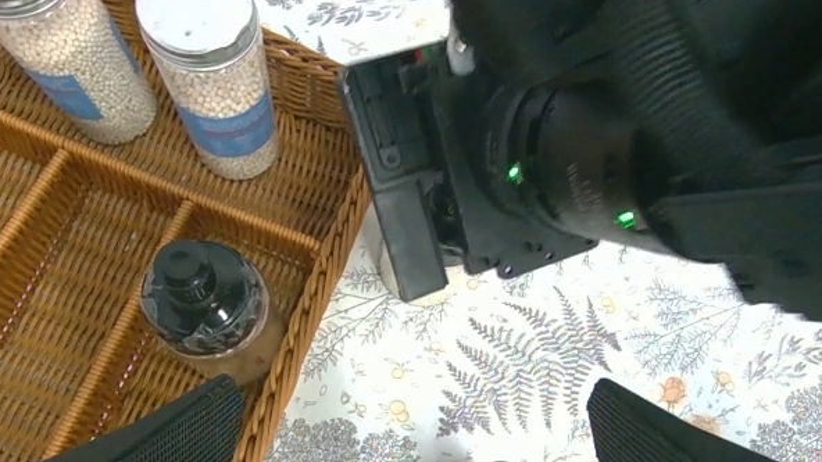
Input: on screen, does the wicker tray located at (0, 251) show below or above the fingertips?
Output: above
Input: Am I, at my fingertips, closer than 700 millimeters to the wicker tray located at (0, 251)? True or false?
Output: true
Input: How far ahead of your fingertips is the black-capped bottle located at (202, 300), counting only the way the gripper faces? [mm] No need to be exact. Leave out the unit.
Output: 109
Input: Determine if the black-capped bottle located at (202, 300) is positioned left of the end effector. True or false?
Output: true
